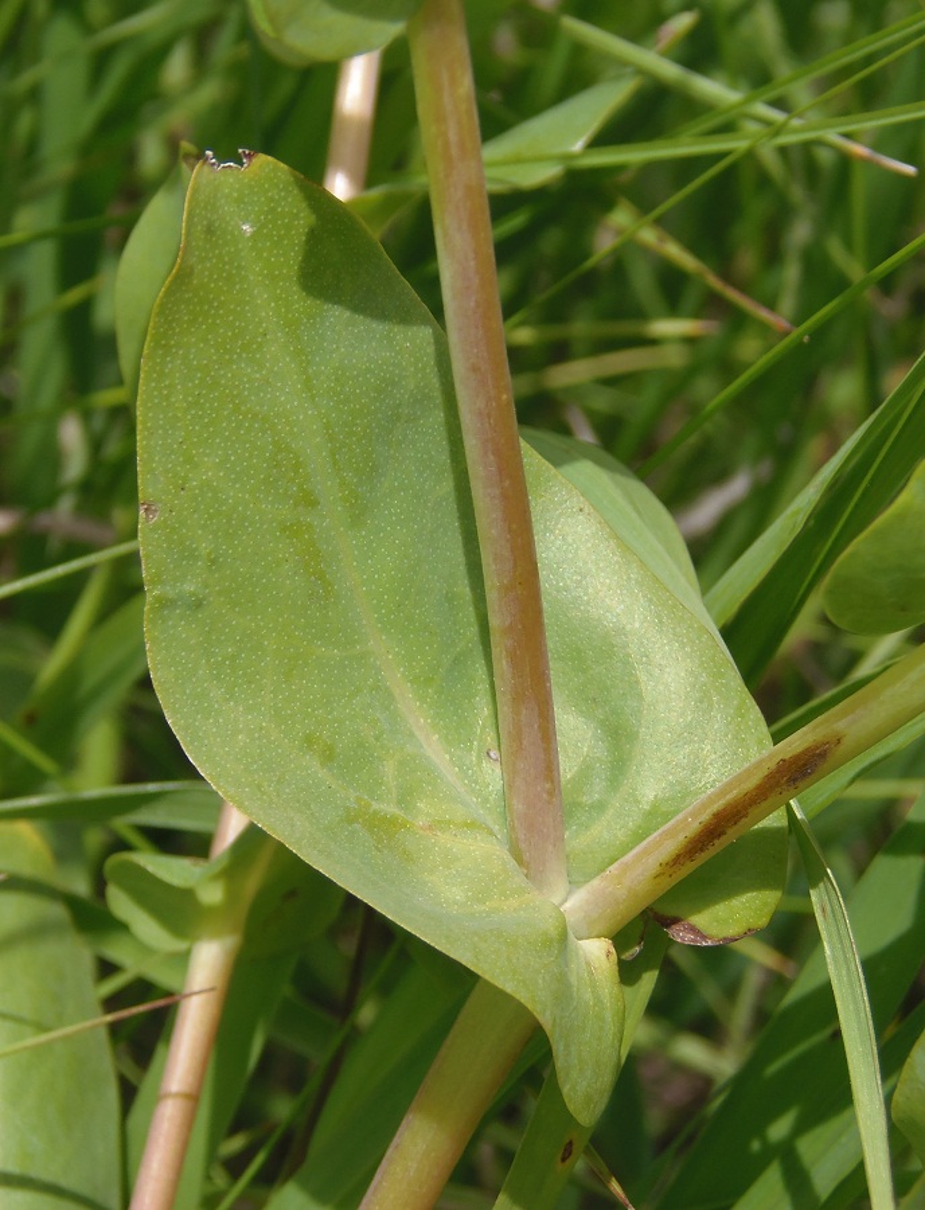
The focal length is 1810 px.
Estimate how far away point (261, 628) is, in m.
0.103
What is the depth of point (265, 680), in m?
0.103
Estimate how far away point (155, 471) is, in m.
0.101
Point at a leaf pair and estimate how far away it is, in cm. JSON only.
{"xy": [394, 613], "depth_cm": 10.8}
